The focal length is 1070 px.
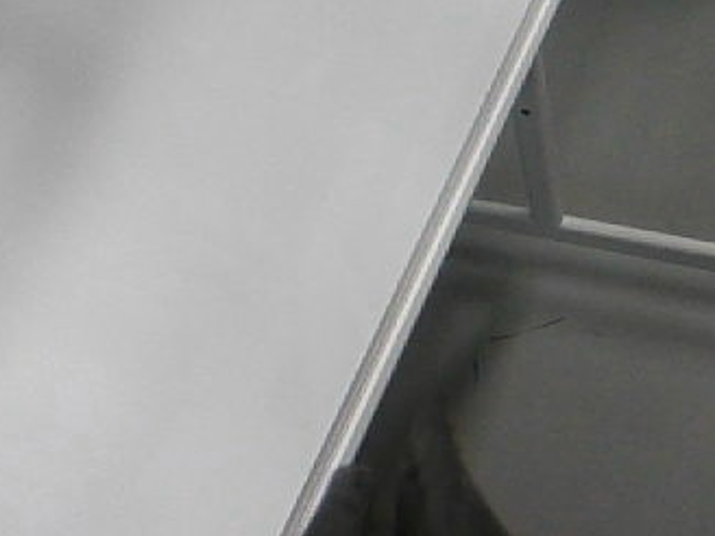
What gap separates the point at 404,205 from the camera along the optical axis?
0.49 metres

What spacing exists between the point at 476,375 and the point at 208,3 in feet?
3.00

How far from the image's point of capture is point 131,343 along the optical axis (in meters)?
0.42

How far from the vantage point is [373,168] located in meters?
0.48

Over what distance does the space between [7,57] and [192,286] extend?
11.0 cm

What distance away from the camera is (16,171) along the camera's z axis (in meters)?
0.40

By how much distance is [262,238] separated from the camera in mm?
453

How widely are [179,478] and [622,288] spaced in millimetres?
997

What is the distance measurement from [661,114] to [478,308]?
400mm

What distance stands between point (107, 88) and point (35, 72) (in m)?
0.03

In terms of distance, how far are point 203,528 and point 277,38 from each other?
20.9 cm

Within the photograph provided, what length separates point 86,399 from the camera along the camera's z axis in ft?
1.33

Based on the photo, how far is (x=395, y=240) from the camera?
1.600 feet

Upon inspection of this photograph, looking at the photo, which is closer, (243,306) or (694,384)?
(243,306)

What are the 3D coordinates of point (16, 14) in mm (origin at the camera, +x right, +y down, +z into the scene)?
(-127, -95, 411)

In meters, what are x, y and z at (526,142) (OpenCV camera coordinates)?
(0.188, -0.139, 1.186)

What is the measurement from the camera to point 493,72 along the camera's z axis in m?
0.53

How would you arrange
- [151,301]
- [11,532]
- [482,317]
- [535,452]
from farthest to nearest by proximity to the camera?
[482,317]
[535,452]
[151,301]
[11,532]

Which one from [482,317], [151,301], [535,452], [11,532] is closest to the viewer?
[11,532]

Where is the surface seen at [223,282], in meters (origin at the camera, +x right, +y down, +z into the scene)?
(-0.055, 0.006, 0.442)

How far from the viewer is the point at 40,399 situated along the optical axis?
1.305ft

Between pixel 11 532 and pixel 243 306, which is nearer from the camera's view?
pixel 11 532

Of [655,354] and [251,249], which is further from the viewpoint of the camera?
[655,354]
